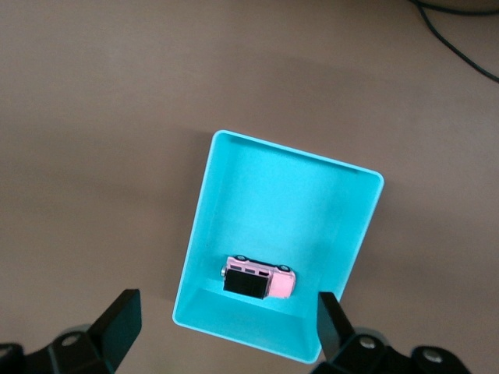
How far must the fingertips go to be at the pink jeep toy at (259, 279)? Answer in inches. around 14.1 in
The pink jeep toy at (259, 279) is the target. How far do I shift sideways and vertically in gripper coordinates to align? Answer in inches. right by 1.1 in, down by 5.3 in
